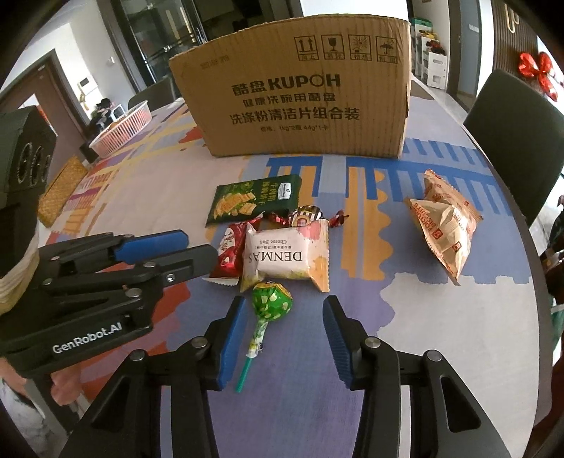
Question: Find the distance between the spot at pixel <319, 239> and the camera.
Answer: ~14.4 centimeters.

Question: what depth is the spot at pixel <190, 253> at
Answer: ~11.6 centimeters.

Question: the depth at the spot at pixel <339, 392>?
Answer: ~10.5 centimeters.

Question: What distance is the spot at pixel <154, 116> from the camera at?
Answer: ~57.2 centimeters.

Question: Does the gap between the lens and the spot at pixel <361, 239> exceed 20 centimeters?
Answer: No.

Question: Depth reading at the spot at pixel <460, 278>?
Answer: ~12.2 centimeters.

